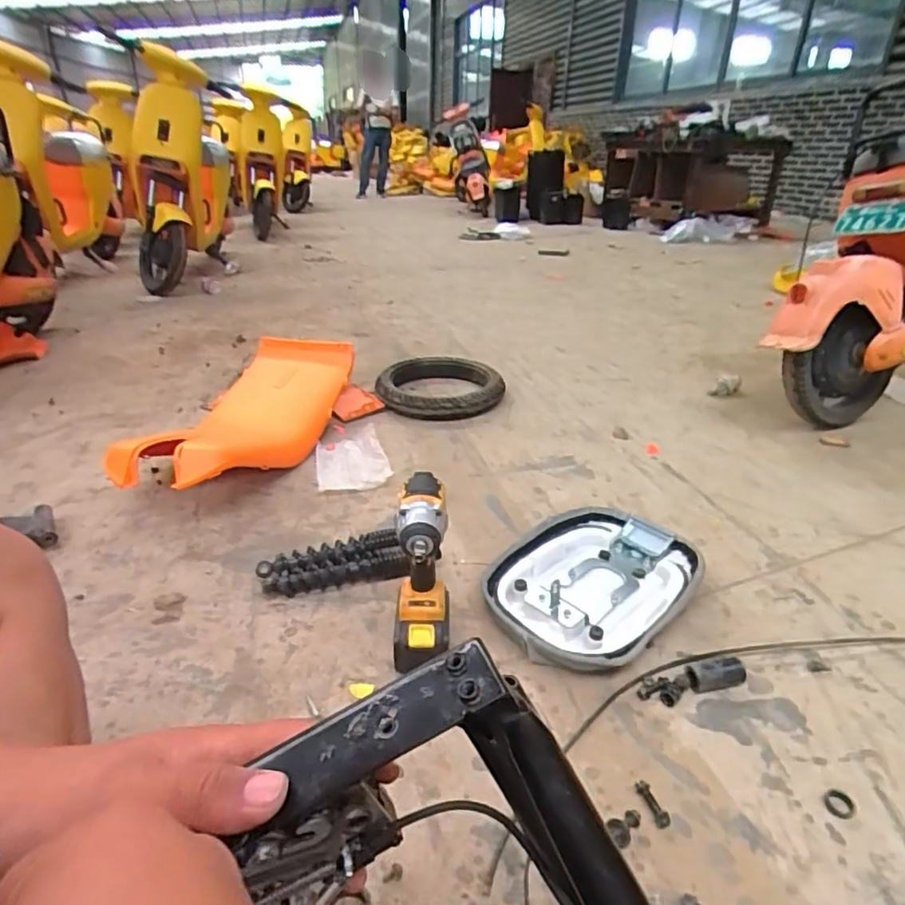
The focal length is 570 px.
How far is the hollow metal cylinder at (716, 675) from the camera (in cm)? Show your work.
Opposite edges: (688, 679), (746, 670)
Actual size: about 8.0 cm
Size in pixels = sqrt((746 - 688)^2 + (679 - 670)^2) = 59 px
Distance = focal length * actual size / size in pixels = 570 * 8.0 / 59 = 77.3 cm
